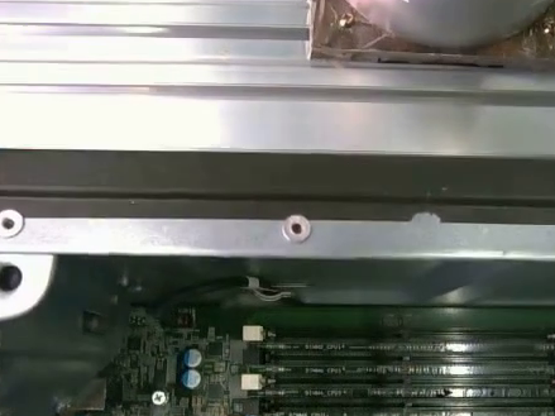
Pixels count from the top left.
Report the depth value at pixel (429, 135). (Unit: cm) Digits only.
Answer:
29.1
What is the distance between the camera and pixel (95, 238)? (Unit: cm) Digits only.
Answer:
8.7
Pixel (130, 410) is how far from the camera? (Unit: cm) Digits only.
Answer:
21.7
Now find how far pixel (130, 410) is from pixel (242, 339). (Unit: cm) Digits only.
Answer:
5.9
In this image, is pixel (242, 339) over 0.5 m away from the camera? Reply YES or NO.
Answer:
NO
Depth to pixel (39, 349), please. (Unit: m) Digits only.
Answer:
0.115
